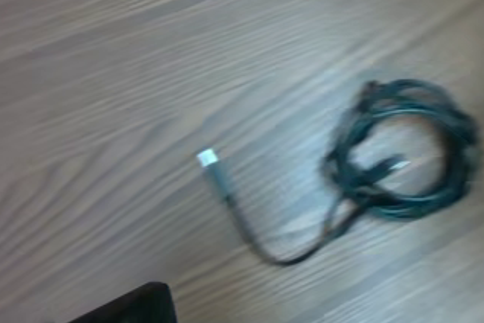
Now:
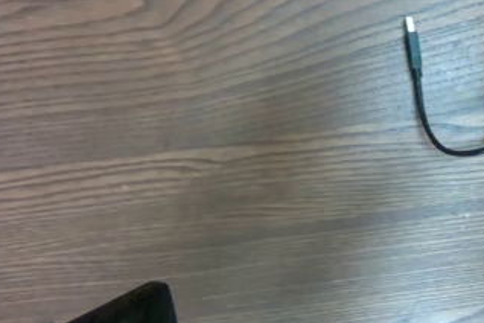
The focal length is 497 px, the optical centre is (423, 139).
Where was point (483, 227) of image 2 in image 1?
[350, 319]
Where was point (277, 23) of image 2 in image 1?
[71, 202]
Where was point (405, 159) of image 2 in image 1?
[250, 284]
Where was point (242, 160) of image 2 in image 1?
out of view
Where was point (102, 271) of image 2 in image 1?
out of view
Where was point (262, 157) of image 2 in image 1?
out of view
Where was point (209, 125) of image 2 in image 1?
out of view
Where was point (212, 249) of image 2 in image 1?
out of view
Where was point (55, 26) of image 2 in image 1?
out of view
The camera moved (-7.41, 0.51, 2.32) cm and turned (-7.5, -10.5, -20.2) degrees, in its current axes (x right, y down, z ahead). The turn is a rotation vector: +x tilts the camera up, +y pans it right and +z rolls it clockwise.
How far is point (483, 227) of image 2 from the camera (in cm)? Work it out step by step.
Same point in image 1: (350, 319)
Lens distortion: small
Corrected for the turn = (350, 319) rotated by (7.5, 10.5, 20.2) degrees = (397, 228)
Shift in x = 397 - 483 = -86 px
Pixels from centre = 397 - 423 = -26 px
Depth = (focal length * move right - pixels from centre * move ahead) / shift = (497 * (-7.41) - (-26) * 2.32) / (-86) = (-3682.77 - (-60.32)) / (-86) = -3622.45 / (-86) = 42.1 cm
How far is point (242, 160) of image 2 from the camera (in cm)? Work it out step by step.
Same point in image 1: out of view, so can't triangulate
Depth: about 39.6 cm
